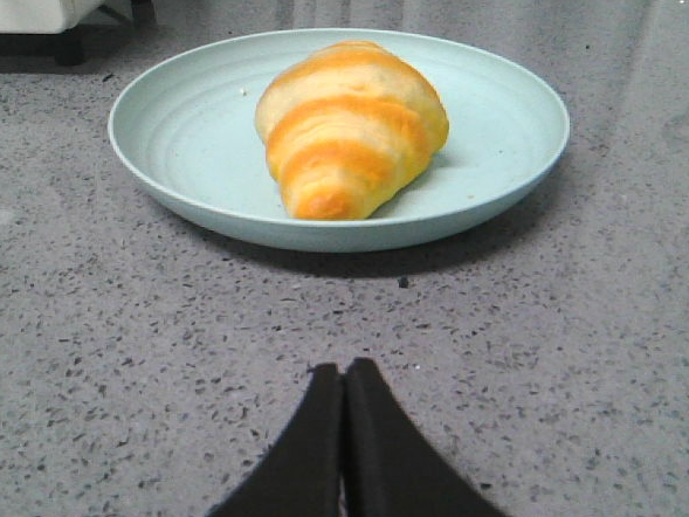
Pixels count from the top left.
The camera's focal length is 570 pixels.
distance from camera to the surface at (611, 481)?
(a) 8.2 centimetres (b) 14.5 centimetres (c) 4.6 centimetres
(b) 14.5 centimetres
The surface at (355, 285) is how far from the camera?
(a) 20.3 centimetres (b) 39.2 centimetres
(a) 20.3 centimetres
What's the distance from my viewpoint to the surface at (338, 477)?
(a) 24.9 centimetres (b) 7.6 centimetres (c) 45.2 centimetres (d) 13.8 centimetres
(b) 7.6 centimetres
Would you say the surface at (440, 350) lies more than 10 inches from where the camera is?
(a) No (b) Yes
(a) No
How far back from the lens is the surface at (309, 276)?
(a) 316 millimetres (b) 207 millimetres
(b) 207 millimetres
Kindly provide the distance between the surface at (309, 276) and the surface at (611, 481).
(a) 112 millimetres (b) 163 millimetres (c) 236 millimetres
(a) 112 millimetres
